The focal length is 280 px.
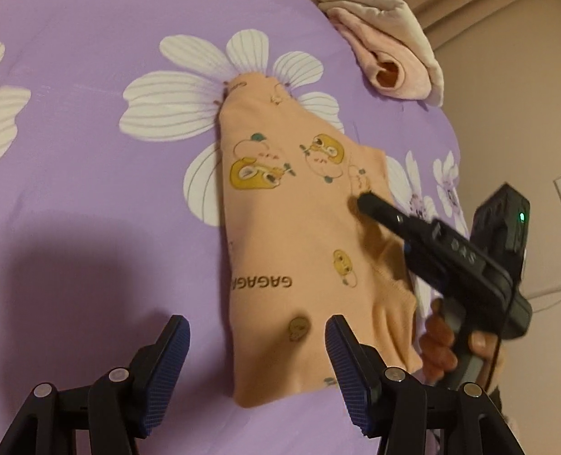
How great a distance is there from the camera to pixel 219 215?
17.5 centimetres

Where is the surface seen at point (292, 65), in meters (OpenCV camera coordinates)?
(0.017, -0.194, 0.296)

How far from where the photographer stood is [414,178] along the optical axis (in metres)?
0.418

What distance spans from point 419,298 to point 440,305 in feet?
0.356

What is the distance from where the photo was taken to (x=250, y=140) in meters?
0.185

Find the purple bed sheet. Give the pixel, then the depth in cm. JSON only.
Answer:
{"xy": [81, 164], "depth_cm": 12.5}

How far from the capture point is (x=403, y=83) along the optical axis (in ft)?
1.187

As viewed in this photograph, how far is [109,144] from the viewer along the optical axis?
14.1cm

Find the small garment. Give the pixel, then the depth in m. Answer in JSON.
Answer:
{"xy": [299, 228], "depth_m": 0.174}

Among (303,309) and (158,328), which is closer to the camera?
(158,328)

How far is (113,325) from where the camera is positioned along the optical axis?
0.363 ft

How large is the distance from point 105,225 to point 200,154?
0.084 m

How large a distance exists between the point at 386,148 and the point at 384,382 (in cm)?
36.5

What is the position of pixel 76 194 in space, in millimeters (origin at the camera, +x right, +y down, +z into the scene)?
(-107, -20, 119)

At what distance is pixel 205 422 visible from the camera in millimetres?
116

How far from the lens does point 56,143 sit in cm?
11.7

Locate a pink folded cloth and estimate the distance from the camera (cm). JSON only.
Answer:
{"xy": [389, 60], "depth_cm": 34.7}

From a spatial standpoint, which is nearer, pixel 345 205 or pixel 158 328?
pixel 158 328

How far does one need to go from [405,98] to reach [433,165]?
20.0cm

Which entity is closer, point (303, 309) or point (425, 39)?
point (303, 309)
